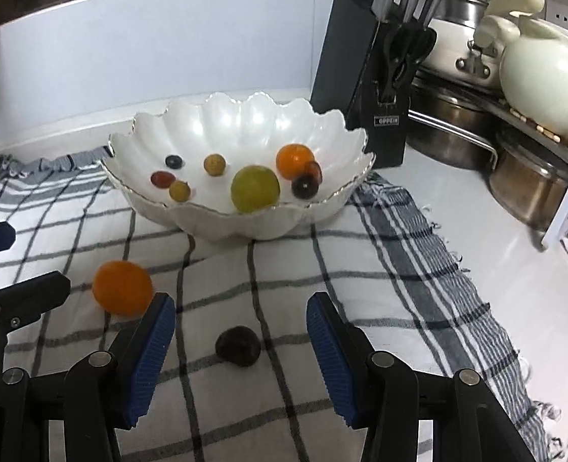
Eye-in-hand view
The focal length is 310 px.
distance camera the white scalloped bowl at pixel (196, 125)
~401 millimetres.
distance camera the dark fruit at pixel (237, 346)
~185 millimetres.
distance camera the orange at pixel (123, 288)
~195 millimetres.
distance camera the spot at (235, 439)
~154 millimetres.
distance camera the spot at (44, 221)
~285 millimetres.
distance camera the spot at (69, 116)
~382 millimetres.
